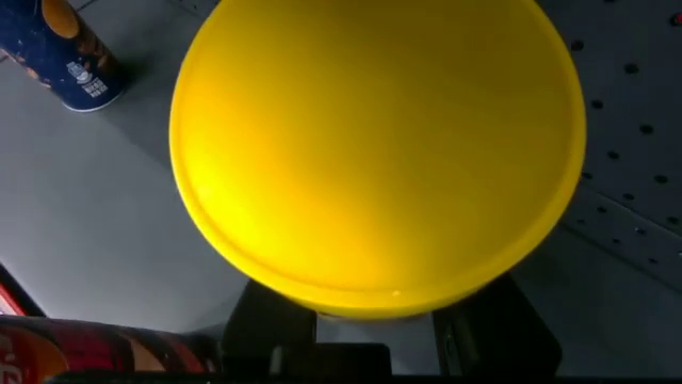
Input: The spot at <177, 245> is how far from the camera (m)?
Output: Around 0.279 meters.
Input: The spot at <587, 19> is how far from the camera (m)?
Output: Around 0.156 meters.
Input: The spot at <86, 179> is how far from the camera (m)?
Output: Around 0.315 meters.
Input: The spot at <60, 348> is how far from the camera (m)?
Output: Around 0.123 meters.
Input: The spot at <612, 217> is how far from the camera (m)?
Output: Around 0.225 meters.
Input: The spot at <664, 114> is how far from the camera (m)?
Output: Around 0.164 meters.
